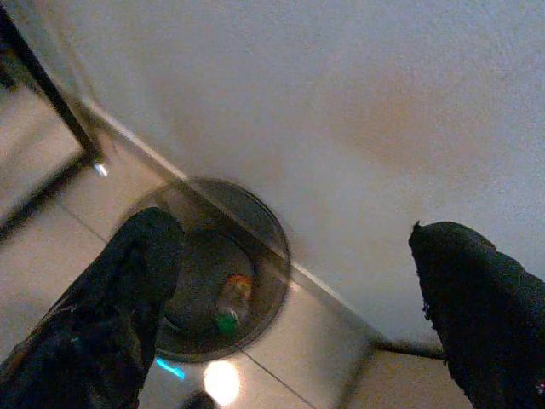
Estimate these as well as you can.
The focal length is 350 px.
Query: What's the actual width across the bottle (m)? Format: JSON
Result: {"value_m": 0.059}
Query: If you measured the bottle with a tape, what would you get along its longest side (m)? Format: JSON
Result: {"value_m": 0.115}
